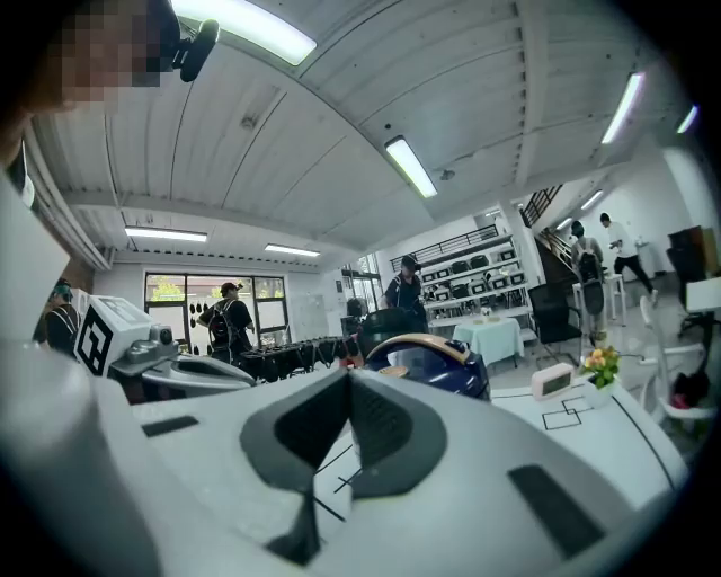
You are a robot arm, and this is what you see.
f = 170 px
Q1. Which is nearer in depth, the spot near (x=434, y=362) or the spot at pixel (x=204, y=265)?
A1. The spot near (x=434, y=362) is nearer the lens.

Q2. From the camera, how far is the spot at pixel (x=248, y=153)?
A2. 1.32m, roughly.

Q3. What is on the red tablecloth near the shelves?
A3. The tablecloth near the shelves is actually pale blue-green, not red, and whatever is on it is too small to make out clearly.

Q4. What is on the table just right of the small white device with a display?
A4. It is a small pot of yellow and orange flowers with green leaves.

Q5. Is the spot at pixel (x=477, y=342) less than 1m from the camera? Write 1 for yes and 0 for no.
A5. 0

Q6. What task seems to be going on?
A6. A gripper is being held over a white table with black line markings, but the exact task isn't clear.

